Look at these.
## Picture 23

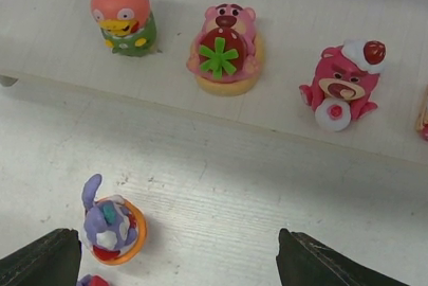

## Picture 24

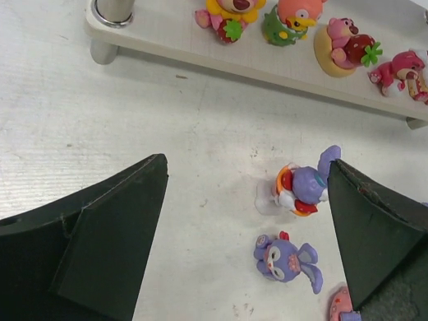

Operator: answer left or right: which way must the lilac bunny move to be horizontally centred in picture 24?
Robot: Left.
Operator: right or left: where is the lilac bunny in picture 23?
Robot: Left.
